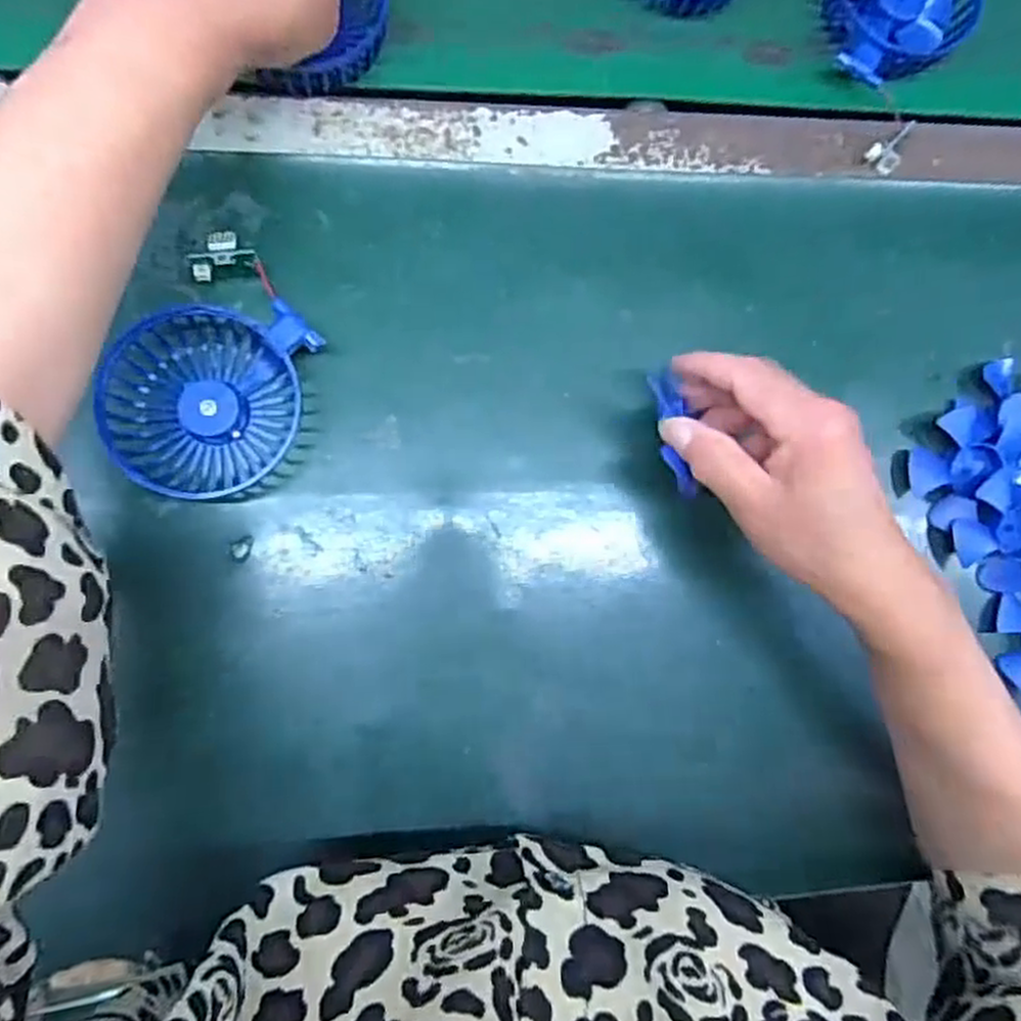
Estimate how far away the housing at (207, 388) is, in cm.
37.6
